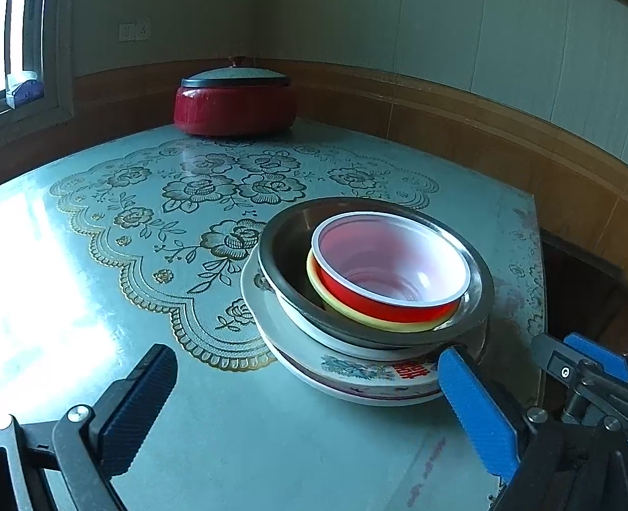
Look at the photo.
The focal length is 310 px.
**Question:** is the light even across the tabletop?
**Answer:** no, there's a bright washed-out glare on the left side of the table.

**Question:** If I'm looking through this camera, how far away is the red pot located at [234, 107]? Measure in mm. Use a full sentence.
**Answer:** Judging by eye, the red pot located at [234, 107] is 632 millimetres from the camera.

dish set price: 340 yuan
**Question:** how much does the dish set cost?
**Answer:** the dish set costs 340 yuan.

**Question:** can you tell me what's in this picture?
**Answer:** a stack of bowls and plates sits on a flower-patterned table with a lidded red pot behind it and gripper fingers poking in at the bottom corners.

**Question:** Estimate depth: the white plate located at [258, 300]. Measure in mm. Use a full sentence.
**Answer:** The estimated depth of the white plate located at [258, 300] from the camera is 215 millimetres.

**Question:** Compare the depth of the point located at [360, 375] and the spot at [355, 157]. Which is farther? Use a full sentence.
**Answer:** When the point located at [360, 375] and the spot at [355, 157] are compared by camera distance, the farther is the spot at [355, 157].

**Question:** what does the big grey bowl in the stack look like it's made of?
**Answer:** shiny metal, maybe stainless steel

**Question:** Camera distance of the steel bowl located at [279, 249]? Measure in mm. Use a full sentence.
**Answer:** Along the camera's viewing axis, the steel bowl located at [279, 249] is 237 millimetres out.

